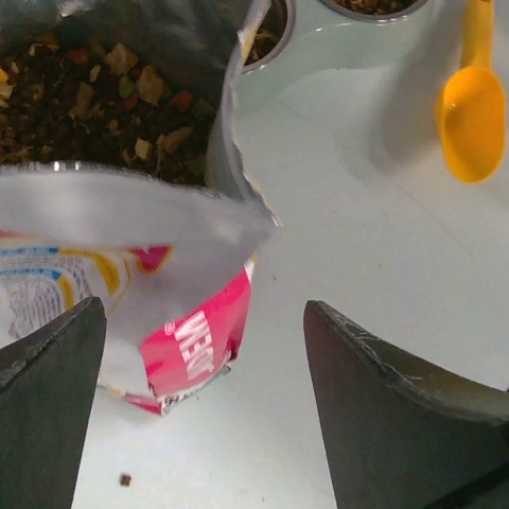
**Question:** If the gripper moves 18 inches in the direction it points, is it still short of the yellow scoop @ [470, 105], or not?
[A] Yes
[B] No
**Answer:** [B]

**Question:** If the gripper moves 2 inches in the direction it points, is it still short of the bag @ [42, 235], or not?
[A] Yes
[B] No
**Answer:** [B]

**Question:** Sideways adjustment for the bag @ [42, 235]?
[A] 2.1 inches to the left
[B] 2.1 inches to the right
**Answer:** [A]

**Question:** I'm aiming for the yellow scoop @ [470, 105]: left or right from here?
[A] right
[B] left
**Answer:** [A]

